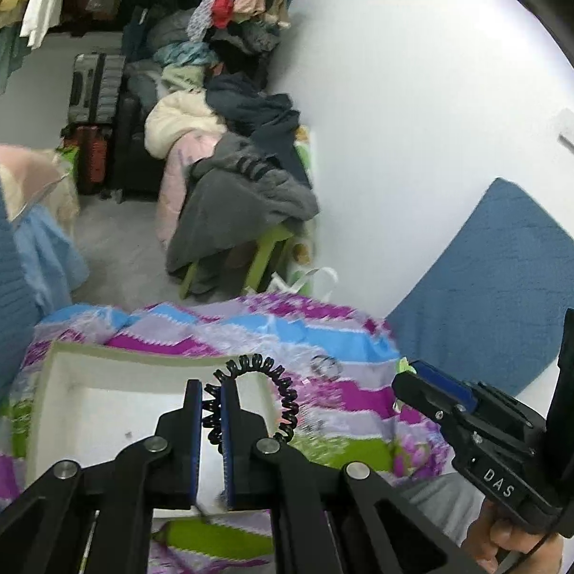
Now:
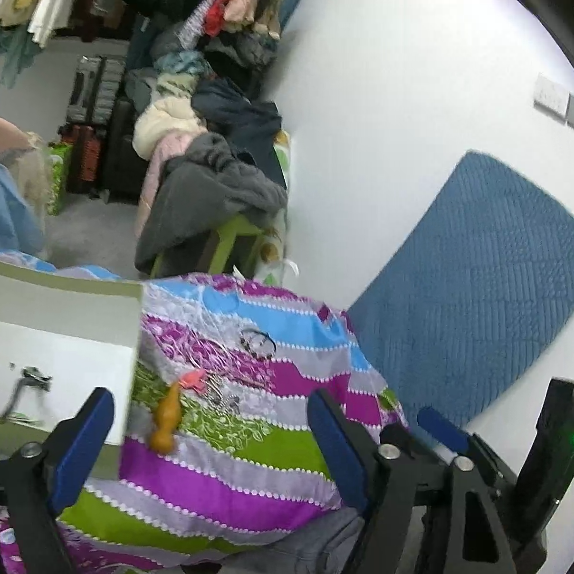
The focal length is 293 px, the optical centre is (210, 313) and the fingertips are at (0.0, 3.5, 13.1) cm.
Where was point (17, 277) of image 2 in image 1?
[115, 358]
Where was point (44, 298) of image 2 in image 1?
[143, 370]
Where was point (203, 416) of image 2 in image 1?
[303, 444]
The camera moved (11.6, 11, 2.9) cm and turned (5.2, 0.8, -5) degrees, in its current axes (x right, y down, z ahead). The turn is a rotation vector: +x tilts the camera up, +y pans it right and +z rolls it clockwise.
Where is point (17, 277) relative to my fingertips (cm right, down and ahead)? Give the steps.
Same point in image 1: (115, 358)
Lens distortion: too large to triangulate
Estimated depth ≈ 27.4 cm
Right of the camera ≈ -21.5 cm
Down from the camera ≈ -4.0 cm
From the fingertips = (right, down, depth) − fingertips = (-21.5, -4.0, 27.4) − (0.0, 3.5, 13.1) = (-21.5, -7.5, 14.3) cm
Would the fingertips close on that exact spot? no
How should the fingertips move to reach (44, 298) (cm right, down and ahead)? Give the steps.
Same point in image 1: (143, 370)
Lens distortion: too large to triangulate
Estimated depth ≈ 29.7 cm
Right of the camera ≈ -18.9 cm
Down from the camera ≈ -1.7 cm
From the fingertips = (right, down, depth) − fingertips = (-18.9, -1.7, 29.7) − (0.0, 3.5, 13.1) = (-18.9, -5.2, 16.6) cm
Would the fingertips close on that exact spot? no
